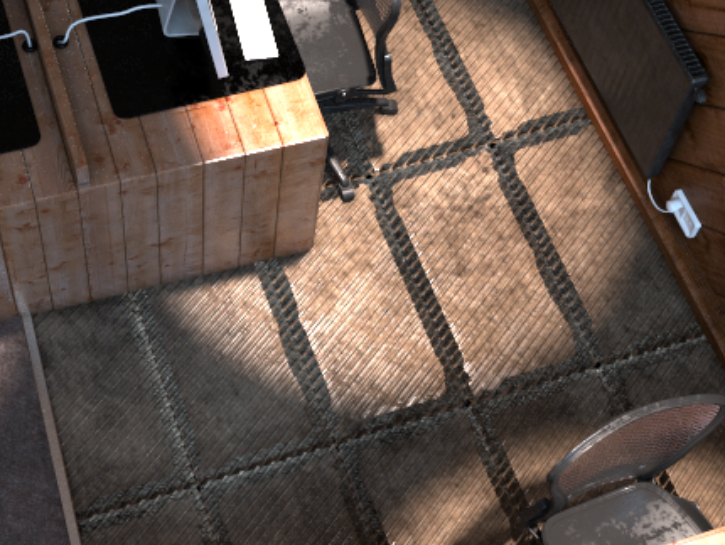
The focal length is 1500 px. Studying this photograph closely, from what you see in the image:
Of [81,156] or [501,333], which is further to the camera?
[501,333]

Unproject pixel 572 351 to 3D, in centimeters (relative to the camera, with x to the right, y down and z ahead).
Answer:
(77, 29, 560)

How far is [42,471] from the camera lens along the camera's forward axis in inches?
202

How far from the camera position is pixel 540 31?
6.35 m

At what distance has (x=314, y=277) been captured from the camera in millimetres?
5649

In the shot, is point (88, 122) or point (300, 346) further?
point (300, 346)

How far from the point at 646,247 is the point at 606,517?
141 centimetres

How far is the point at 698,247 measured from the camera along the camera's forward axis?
569 centimetres

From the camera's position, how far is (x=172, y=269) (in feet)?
18.0

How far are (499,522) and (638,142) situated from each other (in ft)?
5.07

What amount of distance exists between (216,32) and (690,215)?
1930mm

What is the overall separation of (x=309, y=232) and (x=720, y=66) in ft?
5.09

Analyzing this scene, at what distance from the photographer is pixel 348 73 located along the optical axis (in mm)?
5557

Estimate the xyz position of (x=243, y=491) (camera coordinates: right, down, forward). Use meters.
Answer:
(-0.41, 0.77, 5.19)

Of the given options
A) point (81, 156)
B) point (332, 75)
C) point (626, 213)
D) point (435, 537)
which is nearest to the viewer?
point (81, 156)

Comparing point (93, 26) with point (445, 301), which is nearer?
point (93, 26)

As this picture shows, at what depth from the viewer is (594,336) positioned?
564 cm

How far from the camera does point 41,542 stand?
16.4 feet

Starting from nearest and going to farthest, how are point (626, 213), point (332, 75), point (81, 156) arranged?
point (81, 156) < point (332, 75) < point (626, 213)

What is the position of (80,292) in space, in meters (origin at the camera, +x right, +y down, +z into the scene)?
(-1.04, 0.07, 5.42)

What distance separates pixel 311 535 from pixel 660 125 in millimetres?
1945

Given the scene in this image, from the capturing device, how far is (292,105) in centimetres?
512

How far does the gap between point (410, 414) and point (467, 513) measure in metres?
0.42
